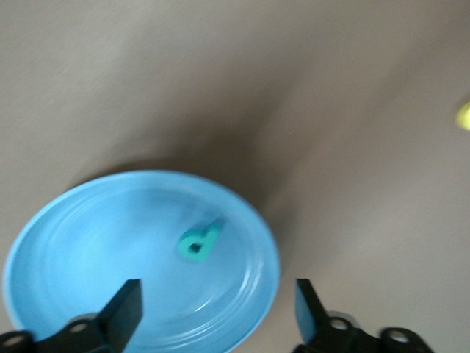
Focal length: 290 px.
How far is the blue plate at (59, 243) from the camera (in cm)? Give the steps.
True span ≈ 19.0 cm
Opposite edges: (6, 261), (278, 261)
Span in pixels = 278 − 6 = 272 px
Depth = focal length × true span ÷ span in pixels = 290 × 19.0 ÷ 272 = 20.3 cm
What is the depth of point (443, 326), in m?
0.349
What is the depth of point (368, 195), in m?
0.256
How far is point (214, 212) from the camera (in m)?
0.218
